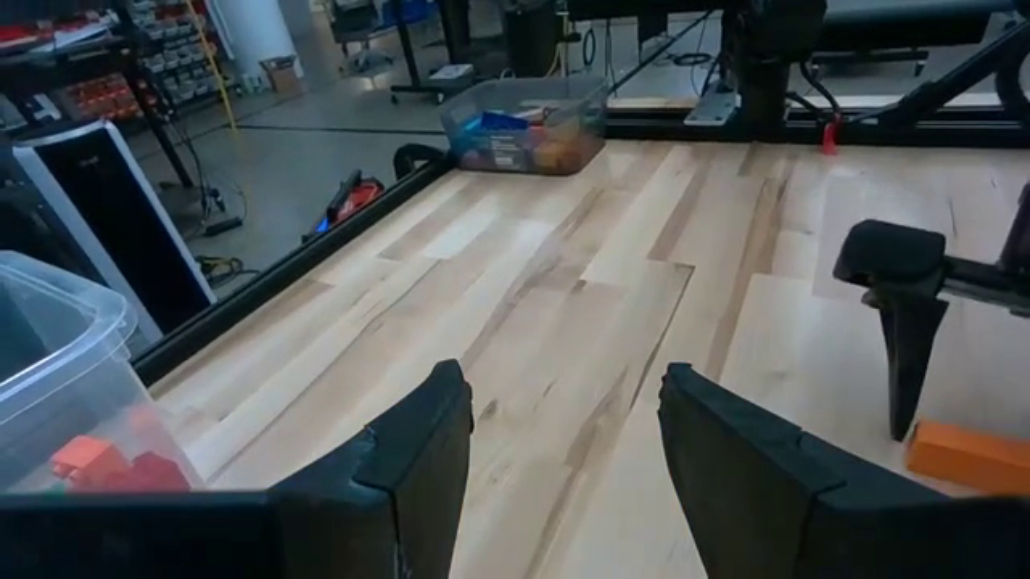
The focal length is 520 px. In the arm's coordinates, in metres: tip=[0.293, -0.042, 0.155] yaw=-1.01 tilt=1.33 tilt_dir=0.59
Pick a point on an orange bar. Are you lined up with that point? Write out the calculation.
Orange bar: pixel (968, 457)
Where the gripper would land if lowered vertically: below the picture
Error right in the picture ~ 0.185 m
Error up in the picture ~ 0.079 m
Picture right, in the arm's axes = (cos(yaw), sin(yaw)) = (cos(-1.01), sin(-1.01)) = (0.532, -0.847)
Picture up, in the arm's axes = (-sin(yaw), cos(yaw)) = (0.847, 0.532)
Move = error right * picture right + error up * picture up = 0.185 * (0.532, -0.847) + 0.079 * (0.847, 0.532) = (0.165, -0.115) m
New position = tip + move = (0.293, -0.042) + (0.165, -0.115) = (0.458, -0.157) m
Distance to move = sqrt(0.165**2 + (-0.115)**2) = 0.201 m
Lined up (within 0.02 m)? 0.201 >= 0.02, so no
